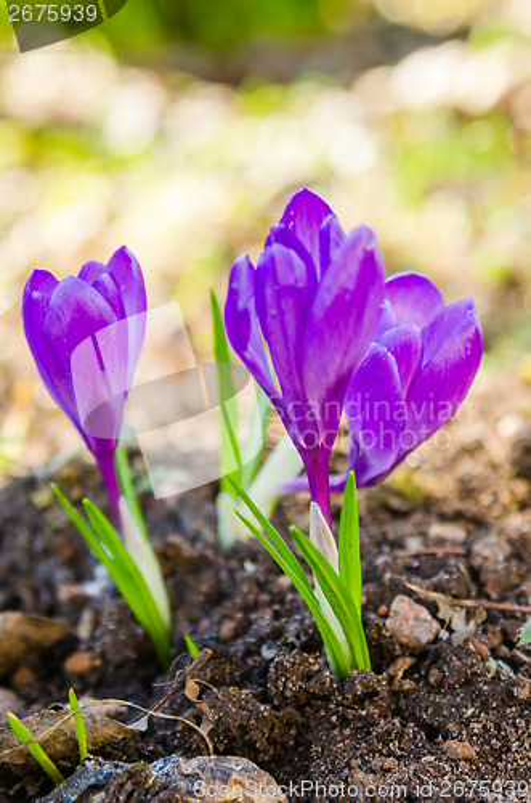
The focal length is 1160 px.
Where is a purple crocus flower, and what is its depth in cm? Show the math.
Pixel: (308, 325)
Edges: (308, 193), (324, 514)
Size in pixels = √((324 − 308)² + (514 − 193)²) = 321 px
Physical size ≈ 5.7 cm
Depth = focal length × physical size / size in pixels = 1160 × 5.7 / 321 = 20.6 cm
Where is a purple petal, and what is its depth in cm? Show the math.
Pixel: (342, 322)
Edges: (326, 427), (366, 228)
Size in pixels = √((366 − 326)² + (427 − 228)²) = 203 px
Physical size ≈ 3.6 cm
Depth = focal length × physical size / size in pixels = 1160 × 3.6 / 203 = 20.6 cm
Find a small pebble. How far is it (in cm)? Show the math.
Pixel: (411, 623)
Edges: (393, 599), (429, 643)
Size in pixels = √((429 − 393)² + (643 − 599)²) = 57 px
Physical size ≈ 1.2 cm
Depth = focal length × physical size / size in pixels = 1160 × 1.2 / 57 = 24.4 cm
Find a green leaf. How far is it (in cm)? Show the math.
Pixel: (225, 399)
Edges: (212, 291), (231, 492)
Size in pixels = √((231 − 212)² + (492 − 291)²) = 202 px
Physical size ≈ 4.5 cm
Depth = focal length × physical size / size in pixels = 1160 × 4.5 / 202 = 25.8 cm
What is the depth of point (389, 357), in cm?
21.6
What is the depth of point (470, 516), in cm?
29.5
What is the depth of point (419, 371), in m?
0.225
